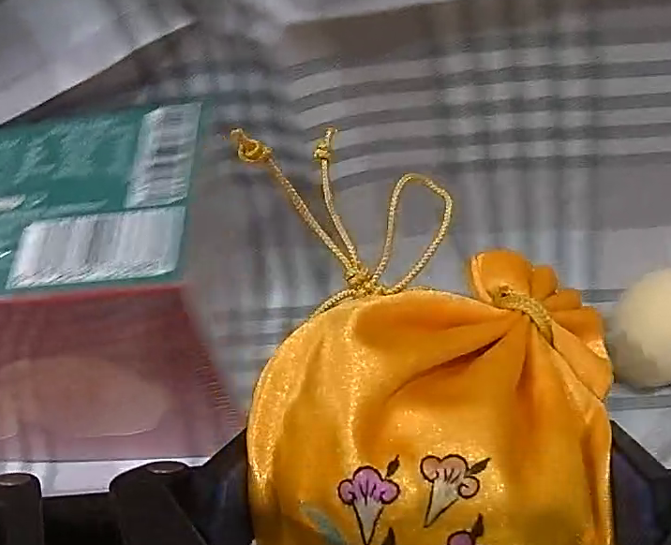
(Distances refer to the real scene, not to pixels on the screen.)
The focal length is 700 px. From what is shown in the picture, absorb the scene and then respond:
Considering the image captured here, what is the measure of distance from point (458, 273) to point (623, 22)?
0.342 feet

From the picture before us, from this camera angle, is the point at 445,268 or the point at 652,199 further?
the point at 445,268

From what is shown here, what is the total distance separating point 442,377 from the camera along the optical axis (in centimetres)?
11.9

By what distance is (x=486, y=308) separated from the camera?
0.128m

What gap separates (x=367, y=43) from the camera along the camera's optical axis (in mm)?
178

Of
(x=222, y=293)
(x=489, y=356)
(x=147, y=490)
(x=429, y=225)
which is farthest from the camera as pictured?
(x=429, y=225)

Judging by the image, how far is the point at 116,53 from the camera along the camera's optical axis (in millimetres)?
195

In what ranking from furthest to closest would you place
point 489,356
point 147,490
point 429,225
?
point 429,225 > point 489,356 > point 147,490

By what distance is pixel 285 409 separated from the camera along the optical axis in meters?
0.120

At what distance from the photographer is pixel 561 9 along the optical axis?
0.161 metres

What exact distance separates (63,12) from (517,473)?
0.173m

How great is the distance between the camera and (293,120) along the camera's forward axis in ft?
0.656

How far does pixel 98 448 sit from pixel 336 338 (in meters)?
0.126

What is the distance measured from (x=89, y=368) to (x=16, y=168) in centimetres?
5.7

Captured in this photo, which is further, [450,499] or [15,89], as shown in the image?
[15,89]

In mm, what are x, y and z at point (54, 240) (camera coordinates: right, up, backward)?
(-68, 8, -158)

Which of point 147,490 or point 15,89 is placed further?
point 15,89

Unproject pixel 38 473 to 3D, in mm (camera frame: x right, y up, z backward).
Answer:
(-104, -68, -220)

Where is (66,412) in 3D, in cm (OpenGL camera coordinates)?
(-7.9, -4.0, -19.1)

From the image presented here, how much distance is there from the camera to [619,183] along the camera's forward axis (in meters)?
0.198

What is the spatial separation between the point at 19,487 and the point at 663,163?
184 millimetres

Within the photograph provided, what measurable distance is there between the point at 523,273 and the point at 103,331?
0.097m

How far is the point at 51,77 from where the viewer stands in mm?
197
